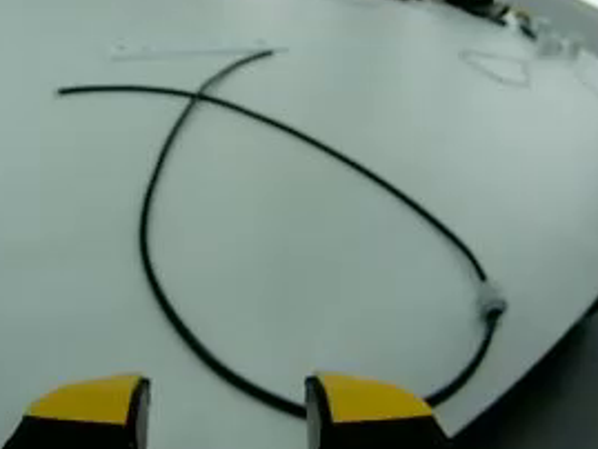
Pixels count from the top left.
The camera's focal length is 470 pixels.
Question: Determine whether point 536,43 is positioned farther from the camera than point 165,210. Reply YES or NO.
Answer: YES.

Question: Estimate depth: point 490,401. Reply in plain English.
Answer: Point 490,401 sits 0.293 meters from the camera.

Question: Is point 490,390 farther from the camera than point 590,323, or is it the other way around? Reply in plain English.
Answer: Looking at point 490,390 and point 590,323, the one further back is point 590,323.

Question: How much distance separates the camera from point 576,181? Reply in plain English.
Answer: From where the picture was taken, point 576,181 is about 0.596 meters away.

Question: I'd like the distance from the camera to point 236,81. Reply in plain English.
Answer: From the lens, point 236,81 is about 0.583 meters away.

Question: Give the 3D distance separating point 236,81 and point 576,181. Reply in plain English.
Answer: The real-world distance between point 236,81 and point 576,181 is approximately 0.503 meters.

Question: Roughly how far is point 490,390 from point 165,210 in the actual scene? Reply in plain English.
Answer: From point 490,390 to point 165,210 it is 0.284 meters.

Question: How far is point 590,323 away from point 536,43? Reply in plain English.
Answer: Between point 590,323 and point 536,43, the distance is 1.258 meters.

